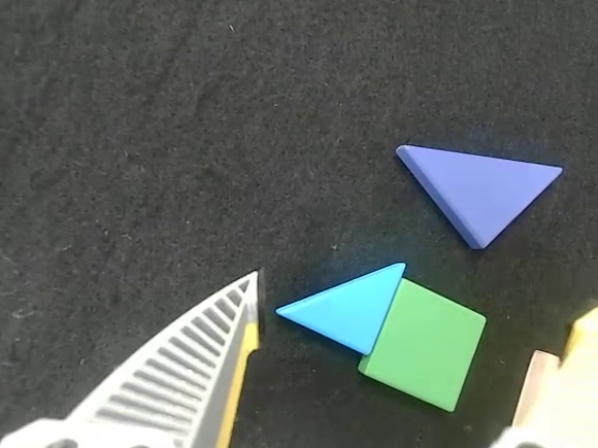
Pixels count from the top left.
Q1. Do you think the purple triangle at column 479, row 185 or the surface at column 9, row 344 is closer to the camera?
A1. surface at column 9, row 344

Q2. Could you tell me how far apart the light blue triangle at column 345, row 308 and the green square at column 423, row 345 really are in centimeters? Number only.
A2. 3.0

Q3. Roughly how far is the purple triangle at column 479, row 185 from the surface at column 9, row 344 in the actual scene in centimeters? Number only.
A3. 16.3

Q4. Report the depth value at the light blue triangle at column 345, row 308. Use centimeters. Number only.
A4. 15.4

Q5. what depth is the green square at column 423, row 345 at
Use centimeters. Number only.
A5. 15.9

Q6. Can you tell if the surface at column 60, row 299 is more than 7 cm away from the camera?
A6. Yep

Q7. What is the distance between the camera and the surface at column 206, row 119 in centimeters? Number only.
A7. 15.8

